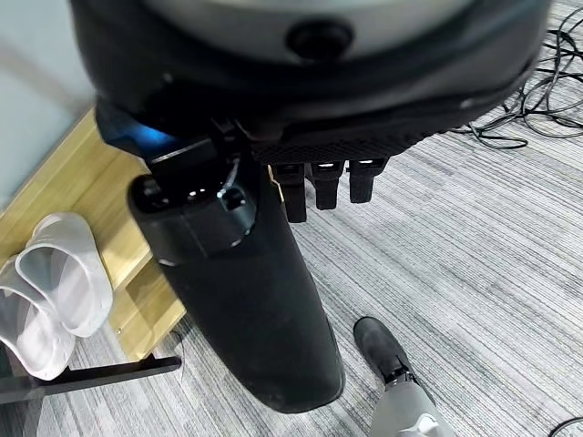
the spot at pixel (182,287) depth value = 6.5 centimeters
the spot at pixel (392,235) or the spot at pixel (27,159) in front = the spot at pixel (27,159)
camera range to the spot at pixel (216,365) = 62.1 centimeters
